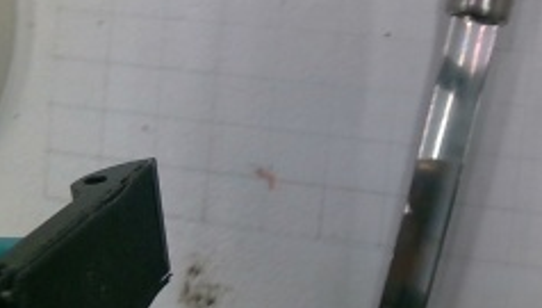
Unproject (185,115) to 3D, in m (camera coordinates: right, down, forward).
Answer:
(-0.033, -0.016, 0.207)

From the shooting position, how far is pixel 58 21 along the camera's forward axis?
22.2 centimetres

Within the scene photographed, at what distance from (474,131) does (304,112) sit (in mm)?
66

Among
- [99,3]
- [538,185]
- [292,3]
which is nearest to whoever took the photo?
[538,185]

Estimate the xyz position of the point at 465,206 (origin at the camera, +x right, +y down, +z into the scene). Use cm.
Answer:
(7.3, 2.0, 17.8)

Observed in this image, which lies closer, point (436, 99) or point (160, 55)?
point (436, 99)

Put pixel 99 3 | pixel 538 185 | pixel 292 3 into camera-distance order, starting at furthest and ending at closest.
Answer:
pixel 99 3, pixel 292 3, pixel 538 185

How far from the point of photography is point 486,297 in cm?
17.7

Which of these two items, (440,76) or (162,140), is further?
(162,140)

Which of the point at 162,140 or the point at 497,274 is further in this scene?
the point at 162,140

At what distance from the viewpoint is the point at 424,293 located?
0.179 m

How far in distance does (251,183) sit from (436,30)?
3.65 inches

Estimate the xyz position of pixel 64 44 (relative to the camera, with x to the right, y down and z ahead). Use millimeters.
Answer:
(-84, -46, 221)

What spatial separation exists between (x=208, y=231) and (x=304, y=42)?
85 mm

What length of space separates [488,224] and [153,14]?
15.6 centimetres

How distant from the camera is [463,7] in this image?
17.0 centimetres

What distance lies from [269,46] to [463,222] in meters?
0.101

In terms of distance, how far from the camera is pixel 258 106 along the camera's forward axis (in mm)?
199

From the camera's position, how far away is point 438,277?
0.182 metres

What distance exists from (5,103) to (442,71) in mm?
184

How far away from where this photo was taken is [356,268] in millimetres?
191

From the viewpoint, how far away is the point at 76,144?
0.222m

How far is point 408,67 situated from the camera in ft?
0.595
